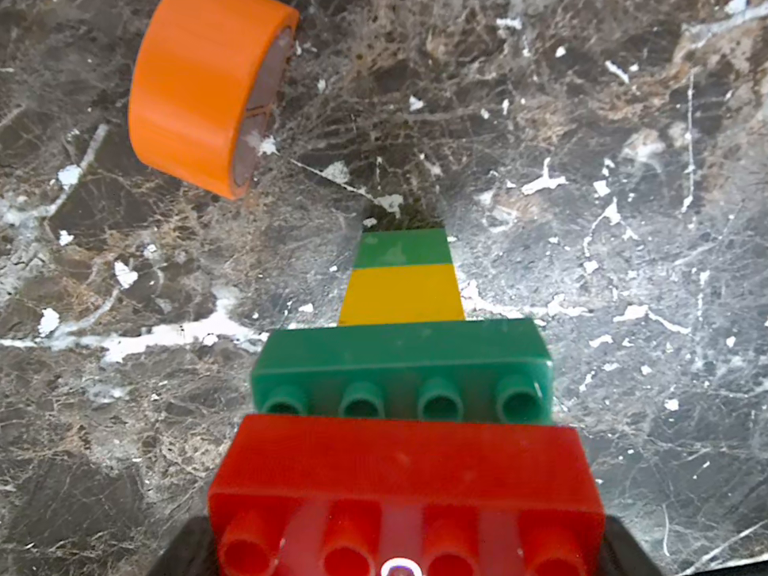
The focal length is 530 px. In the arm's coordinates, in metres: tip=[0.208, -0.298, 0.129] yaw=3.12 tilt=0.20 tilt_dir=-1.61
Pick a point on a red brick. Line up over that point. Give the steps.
Red brick: pixel (404, 478)
Going straight down, the gripper lands at: (398, 548)
Error right in the picture ≈ 0.002 m
Error up in the picture ≈ 0.016 m
Picture right, in the arm's axes = (cos(yaw), sin(yaw)) = (cos(3.12), sin(3.12)) = (-1.000, 0.022)
Picture up, in the arm's axes = (-sin(yaw), cos(yaw)) = (-0.022, -1.000)
Move = error right * picture right + error up * picture up = 0.002 * (-1.000, 0.022) + 0.016 * (-0.022, -1.000) = (-0.002, -0.016) m
New position = tip + move = (0.208, -0.298) + (-0.002, -0.016) = (0.206, -0.314) m
Length of the move = sqrt((-0.002)^2 + (-0.016)^2) = 0.016 m
Already lined up (within 0.02 m)? 0.016 < 0.02, so yes
